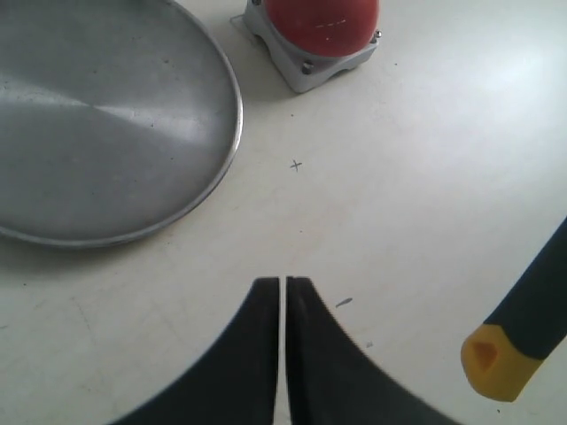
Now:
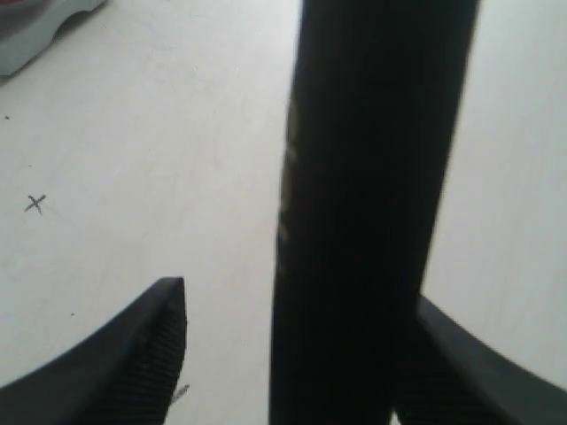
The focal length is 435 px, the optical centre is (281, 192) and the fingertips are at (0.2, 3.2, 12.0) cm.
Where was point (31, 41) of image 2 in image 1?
[319, 78]
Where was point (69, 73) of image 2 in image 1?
[328, 101]
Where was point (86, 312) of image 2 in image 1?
[308, 231]
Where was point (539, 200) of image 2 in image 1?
out of view
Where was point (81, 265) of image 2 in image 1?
[310, 206]
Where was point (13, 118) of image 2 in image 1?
[295, 116]
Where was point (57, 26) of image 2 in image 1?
[332, 74]
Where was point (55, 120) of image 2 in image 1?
[315, 124]
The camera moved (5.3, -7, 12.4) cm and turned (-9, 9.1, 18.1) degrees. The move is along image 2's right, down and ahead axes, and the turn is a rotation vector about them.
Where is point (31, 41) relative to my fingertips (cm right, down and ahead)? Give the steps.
Match in image 1: (319, 78)
Lens distortion: small
Corrected for the turn = (319, 78) rotated by (9, -9.1, -18.1) degrees = (200, 6)
Parallax in x = 200 − 31 = 169 px
Pixels from centre = 200 − 281 = -81 px
Depth = (focal length × move right − pixels from centre × move ahead) ÷ parallax = (435 × 5.3 − (-81) × 12.4) ÷ 169 = (2305.5 − (-1004.4)) ÷ 169 = 3309.9 ÷ 169 = 19.6 cm
Right of the camera ≈ -11.1 cm
Down from the camera ≈ -6.7 cm
From the fingertips = (right, down, depth) − fingertips = (-11.1, -6.7, 19.6) − (0.2, 3.2, 12.0) = (-11.3, -9.9, 7.6) cm
Is that point where the fingertips would close? no
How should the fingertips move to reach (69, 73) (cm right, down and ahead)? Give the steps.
Match in image 1: (328, 101)
Lens distortion: small
Corrected for the turn = (328, 101) rotated by (9, -9.1, -18.1) degrees = (217, 28)
Parallax in x = 217 − 69 = 148 px
Pixels from centre = 217 − 281 = -64 px
Depth = (focal length × move right − pixels from centre × move ahead) ÷ parallax = (435 × 5.3 − (-64) × 12.4) ÷ 148 = (2305.5 − (-793.6)) ÷ 148 = 3099.1 ÷ 148 = 20.9 cm
Right of the camera = (x − centre x) × depth ÷ focal length = (69 − 281) × 20.9 ÷ 435 = -10.2 cm
Down from the camera = (y − centre y) × depth ÷ focal length = (73 − 192) × 20.9 ÷ 435 = -5.7 cm
From the fingertips = (right, down, depth) − fingertips = (-10.2, -5.7, 20.9) − (0.2, 3.2, 12.0) = (-10.4, -8.9, 8.9) cm
Is that point where the fingertips would close? no
